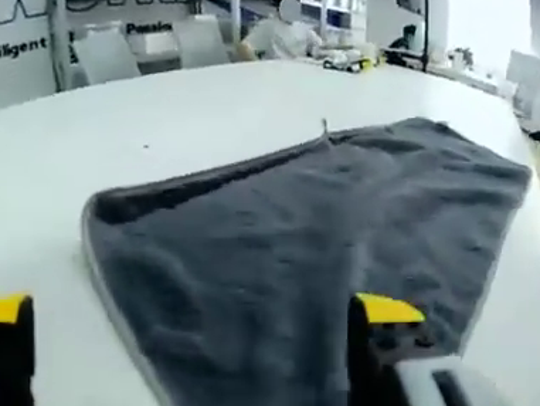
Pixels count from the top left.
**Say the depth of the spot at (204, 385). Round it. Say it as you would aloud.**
fifteen centimetres

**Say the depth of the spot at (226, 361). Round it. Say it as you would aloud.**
sixteen centimetres

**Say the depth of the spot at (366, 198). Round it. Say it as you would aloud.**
thirty-one centimetres

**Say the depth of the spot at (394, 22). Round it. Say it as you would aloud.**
four hundred seventy-six centimetres

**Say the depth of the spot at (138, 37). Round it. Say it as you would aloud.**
one hundred ninety-two centimetres

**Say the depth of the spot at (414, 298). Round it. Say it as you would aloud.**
twenty-one centimetres

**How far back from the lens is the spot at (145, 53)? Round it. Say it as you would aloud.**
one hundred ninety-one centimetres

